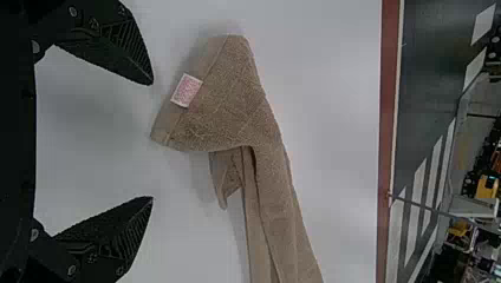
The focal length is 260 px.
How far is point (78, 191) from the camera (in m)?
0.196
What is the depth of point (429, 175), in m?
4.719
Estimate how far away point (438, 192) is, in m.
5.645
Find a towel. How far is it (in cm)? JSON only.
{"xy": [225, 126], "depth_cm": 24.7}
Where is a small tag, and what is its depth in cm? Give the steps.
Location: (190, 84)
Opposite edges: (179, 105), (193, 77)
Span in the image = √((193 - 179)² + (105 - 77)²) = 31 px
Actual span ≈ 2.8 cm
Distance = focal length × actual span / span in the image = 260 × 2.8 / 31 = 23.5 cm
